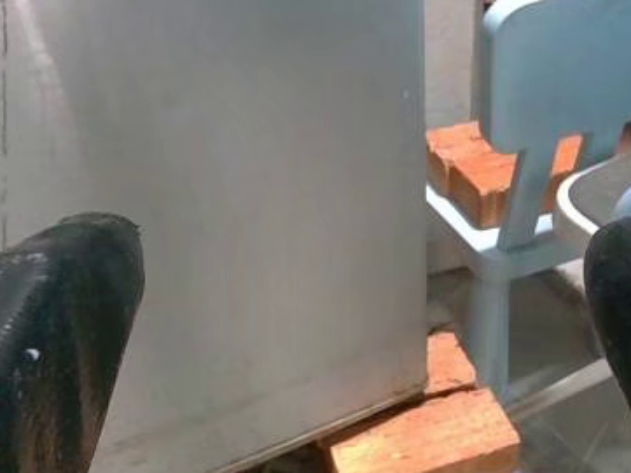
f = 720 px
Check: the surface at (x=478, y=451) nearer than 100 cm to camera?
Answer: Yes
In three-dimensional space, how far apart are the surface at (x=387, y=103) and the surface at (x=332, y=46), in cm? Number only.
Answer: 7.5
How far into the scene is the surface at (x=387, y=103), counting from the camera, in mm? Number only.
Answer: 591
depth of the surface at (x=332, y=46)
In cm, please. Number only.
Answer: 54.4
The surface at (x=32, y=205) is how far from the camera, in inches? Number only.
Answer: 20.2
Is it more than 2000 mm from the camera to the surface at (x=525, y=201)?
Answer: No
